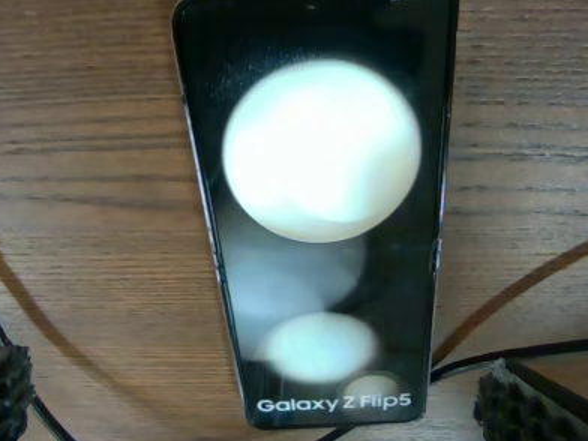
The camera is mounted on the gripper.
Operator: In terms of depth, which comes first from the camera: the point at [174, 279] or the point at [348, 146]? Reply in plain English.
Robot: The point at [348, 146], by the look of it.
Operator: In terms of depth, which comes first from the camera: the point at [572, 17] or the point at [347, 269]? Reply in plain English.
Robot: The point at [572, 17], by the look of it.
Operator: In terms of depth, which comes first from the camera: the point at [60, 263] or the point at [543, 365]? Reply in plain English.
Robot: The point at [60, 263], by the look of it.
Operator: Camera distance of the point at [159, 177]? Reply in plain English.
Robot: About 14.9 centimetres.
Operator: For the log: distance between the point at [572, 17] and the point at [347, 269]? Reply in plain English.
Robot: roughly 9.4 centimetres
